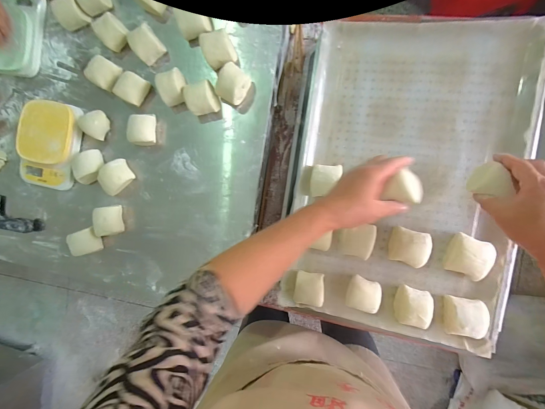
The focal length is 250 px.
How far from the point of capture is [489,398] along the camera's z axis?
0.98 meters

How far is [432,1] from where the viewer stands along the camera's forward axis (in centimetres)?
96.2

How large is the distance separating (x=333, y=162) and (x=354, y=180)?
0.17 m

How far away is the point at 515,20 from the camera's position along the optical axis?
0.42 metres

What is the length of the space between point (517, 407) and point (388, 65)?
50.69 inches

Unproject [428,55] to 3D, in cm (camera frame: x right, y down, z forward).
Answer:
(29.6, -28.2, 46.6)

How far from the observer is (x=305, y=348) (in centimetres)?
56.7

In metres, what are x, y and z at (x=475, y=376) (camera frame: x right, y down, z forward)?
(0.839, 0.710, 1.007)

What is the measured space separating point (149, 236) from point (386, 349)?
122.8 centimetres

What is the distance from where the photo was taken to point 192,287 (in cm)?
29.0

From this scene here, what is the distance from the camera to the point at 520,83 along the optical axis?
0.42 meters

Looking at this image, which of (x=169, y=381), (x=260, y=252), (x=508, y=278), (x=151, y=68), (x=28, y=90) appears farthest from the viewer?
(x=28, y=90)

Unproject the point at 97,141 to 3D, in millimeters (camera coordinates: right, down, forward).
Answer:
(-404, -146, 568)

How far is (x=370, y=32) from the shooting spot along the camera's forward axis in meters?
0.48

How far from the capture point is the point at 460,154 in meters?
0.45

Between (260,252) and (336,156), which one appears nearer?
(260,252)

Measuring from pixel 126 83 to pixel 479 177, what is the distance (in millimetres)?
667

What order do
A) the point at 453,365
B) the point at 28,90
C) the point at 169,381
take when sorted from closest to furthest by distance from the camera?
the point at 169,381 → the point at 28,90 → the point at 453,365

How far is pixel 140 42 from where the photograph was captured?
501 mm

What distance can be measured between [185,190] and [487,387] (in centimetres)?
138.6

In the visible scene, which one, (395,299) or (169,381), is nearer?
(169,381)

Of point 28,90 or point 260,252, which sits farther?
point 28,90

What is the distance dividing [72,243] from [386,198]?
0.64 m
